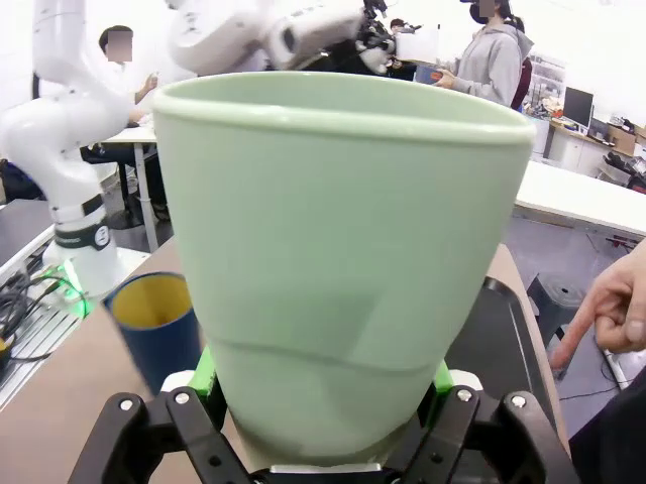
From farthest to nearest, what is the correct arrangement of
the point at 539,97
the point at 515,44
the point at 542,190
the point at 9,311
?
the point at 539,97 → the point at 515,44 → the point at 542,190 → the point at 9,311

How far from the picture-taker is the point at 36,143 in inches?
17.75

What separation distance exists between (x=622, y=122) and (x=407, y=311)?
4.488 m

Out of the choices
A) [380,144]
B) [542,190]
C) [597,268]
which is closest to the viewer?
[380,144]

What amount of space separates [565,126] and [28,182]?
4633mm

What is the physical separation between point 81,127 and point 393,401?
0.653 metres

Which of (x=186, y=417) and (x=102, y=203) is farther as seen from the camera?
(x=102, y=203)

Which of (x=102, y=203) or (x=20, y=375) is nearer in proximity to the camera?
(x=20, y=375)

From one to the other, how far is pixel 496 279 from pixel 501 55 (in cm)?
128.1

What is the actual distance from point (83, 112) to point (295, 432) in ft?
2.096

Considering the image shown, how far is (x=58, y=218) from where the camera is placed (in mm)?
545

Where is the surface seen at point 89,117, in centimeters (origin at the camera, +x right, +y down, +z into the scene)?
(-40.3, -22.9, 50.8)

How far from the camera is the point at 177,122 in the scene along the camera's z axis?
52 mm

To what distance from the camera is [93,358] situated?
0.351 m

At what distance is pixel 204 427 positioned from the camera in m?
0.083

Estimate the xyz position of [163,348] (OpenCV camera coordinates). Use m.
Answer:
(-0.130, 0.078, 0.268)

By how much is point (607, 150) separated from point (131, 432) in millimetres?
4041

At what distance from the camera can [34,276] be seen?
22.46 inches

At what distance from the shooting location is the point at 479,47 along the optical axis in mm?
1403

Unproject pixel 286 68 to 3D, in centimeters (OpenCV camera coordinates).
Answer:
(-3.8, -18.0, 32.8)

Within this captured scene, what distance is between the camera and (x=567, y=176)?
1247mm

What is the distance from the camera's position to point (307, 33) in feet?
0.916
